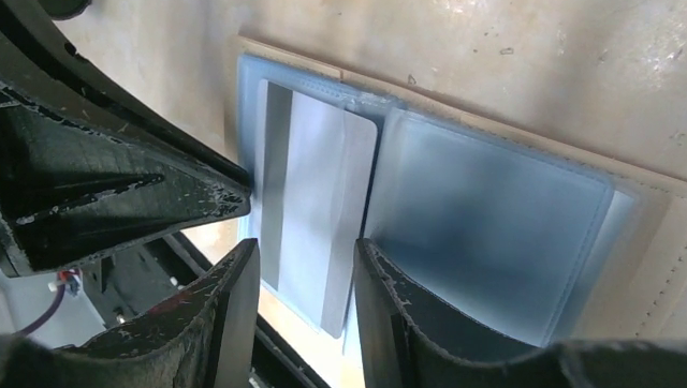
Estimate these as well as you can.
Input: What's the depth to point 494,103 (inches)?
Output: 4.8 in
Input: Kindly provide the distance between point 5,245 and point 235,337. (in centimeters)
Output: 9.9 cm
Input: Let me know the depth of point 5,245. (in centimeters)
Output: 14.5 cm
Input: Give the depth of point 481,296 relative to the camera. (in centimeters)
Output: 13.3 cm
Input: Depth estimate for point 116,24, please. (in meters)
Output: 0.247 m
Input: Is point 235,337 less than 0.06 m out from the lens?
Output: no
